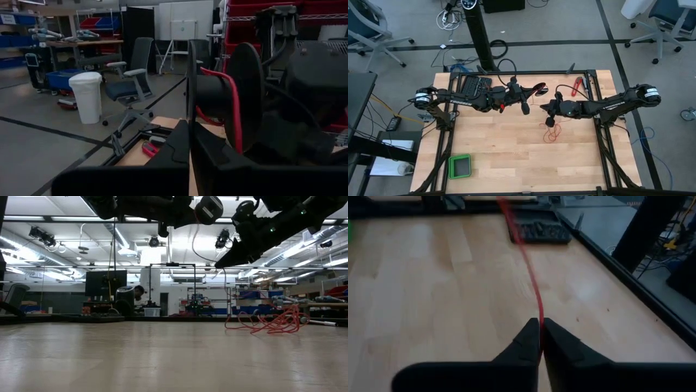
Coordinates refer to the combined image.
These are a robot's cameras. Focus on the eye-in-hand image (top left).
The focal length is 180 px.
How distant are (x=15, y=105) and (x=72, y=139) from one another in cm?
178.2

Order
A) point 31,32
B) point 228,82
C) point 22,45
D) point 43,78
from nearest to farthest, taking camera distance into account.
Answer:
point 228,82 < point 31,32 < point 43,78 < point 22,45

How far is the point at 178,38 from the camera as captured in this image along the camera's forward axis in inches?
186.58

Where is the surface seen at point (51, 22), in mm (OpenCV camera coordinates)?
(-3088, -1918, 4342)

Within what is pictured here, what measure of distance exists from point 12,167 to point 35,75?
94.95 inches

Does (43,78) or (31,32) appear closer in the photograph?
(31,32)

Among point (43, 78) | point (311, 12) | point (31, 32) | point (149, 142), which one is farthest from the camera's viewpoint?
point (43, 78)

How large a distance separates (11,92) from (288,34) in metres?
4.735

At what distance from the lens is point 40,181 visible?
1.422 m

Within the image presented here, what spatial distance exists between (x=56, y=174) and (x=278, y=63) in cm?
183.2

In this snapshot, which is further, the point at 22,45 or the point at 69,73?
the point at 22,45

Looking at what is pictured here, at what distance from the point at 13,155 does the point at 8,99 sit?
2067mm

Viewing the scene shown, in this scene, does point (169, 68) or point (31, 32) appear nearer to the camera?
point (31, 32)

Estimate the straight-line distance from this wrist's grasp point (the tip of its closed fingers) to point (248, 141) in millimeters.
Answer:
37

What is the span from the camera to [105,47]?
149.40 inches

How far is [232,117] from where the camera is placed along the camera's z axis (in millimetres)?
122

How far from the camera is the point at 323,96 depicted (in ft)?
0.561

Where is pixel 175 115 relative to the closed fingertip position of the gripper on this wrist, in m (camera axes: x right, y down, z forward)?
(-0.015, 0.214, 2.443)

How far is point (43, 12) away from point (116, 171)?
6.010 meters

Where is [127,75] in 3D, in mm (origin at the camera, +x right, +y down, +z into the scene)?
(-477, -236, 1761)

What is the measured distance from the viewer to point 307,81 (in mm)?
172

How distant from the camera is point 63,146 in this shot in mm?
1865

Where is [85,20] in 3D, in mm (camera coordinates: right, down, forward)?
(-2372, -2067, 4594)

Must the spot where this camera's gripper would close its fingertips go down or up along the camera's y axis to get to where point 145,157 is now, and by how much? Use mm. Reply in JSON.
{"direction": "down", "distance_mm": 151}

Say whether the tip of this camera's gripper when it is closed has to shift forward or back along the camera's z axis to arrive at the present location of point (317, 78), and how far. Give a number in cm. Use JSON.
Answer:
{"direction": "forward", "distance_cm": 6.0}

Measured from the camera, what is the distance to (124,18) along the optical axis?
13.200 feet

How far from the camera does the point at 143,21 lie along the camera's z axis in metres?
4.306
